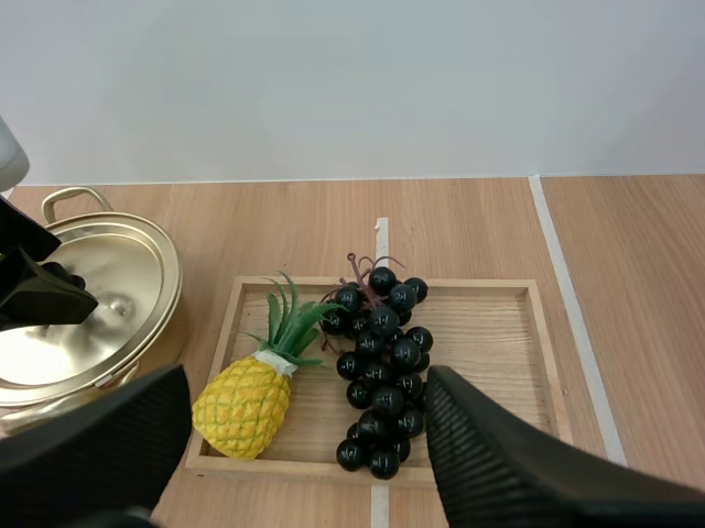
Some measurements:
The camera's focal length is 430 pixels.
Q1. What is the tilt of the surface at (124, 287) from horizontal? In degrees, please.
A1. Approx. 9°

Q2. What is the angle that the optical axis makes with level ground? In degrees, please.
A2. Approx. 53°

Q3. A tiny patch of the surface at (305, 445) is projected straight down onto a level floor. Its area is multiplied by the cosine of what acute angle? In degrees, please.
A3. Approx. 1°

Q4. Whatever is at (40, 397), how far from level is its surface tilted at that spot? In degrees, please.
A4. Approx. 30°

